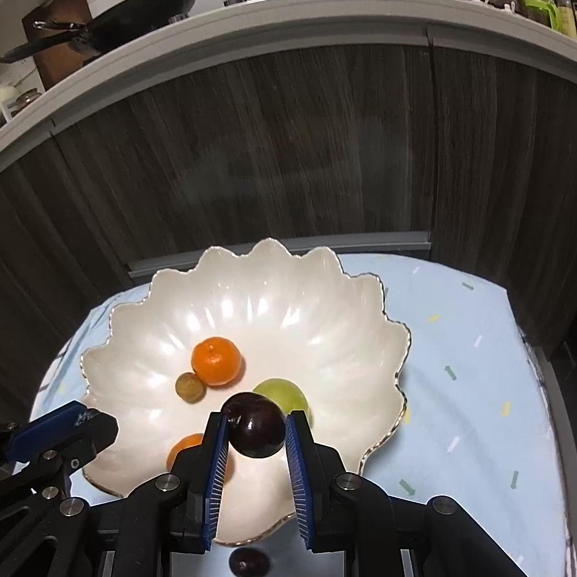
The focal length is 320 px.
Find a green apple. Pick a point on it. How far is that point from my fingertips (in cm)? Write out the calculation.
Where the fingertips would meet: pixel (258, 425), depth ≈ 12.9 cm
Green apple: pixel (284, 392), depth ≈ 23.0 cm
Forward = object depth - fingertip depth = 23.0 - 12.9 = 10.1 cm
Right of the fingertips ≈ 1.9 cm
Down from the fingertips ≈ 0.4 cm
Distance = √(forward² + right² + down²) = √(10.1² + 1.9² + 0.4²) = 10.3 cm
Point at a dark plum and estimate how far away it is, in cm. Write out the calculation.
Position in the image: (255, 419)
Edges: (253, 392), (253, 457)
Apparent span = 457 - 392 = 65 px
True span ≈ 2.6 cm
Depth = focal length × true span / apparent span = 320 × 2.6 / 65 = 12.8 cm
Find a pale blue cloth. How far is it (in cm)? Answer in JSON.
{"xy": [475, 437], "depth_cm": 20.7}
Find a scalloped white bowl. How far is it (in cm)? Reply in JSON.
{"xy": [310, 324], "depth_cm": 31.1}
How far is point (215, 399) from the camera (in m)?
0.293
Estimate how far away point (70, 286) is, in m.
0.685
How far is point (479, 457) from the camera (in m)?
0.196
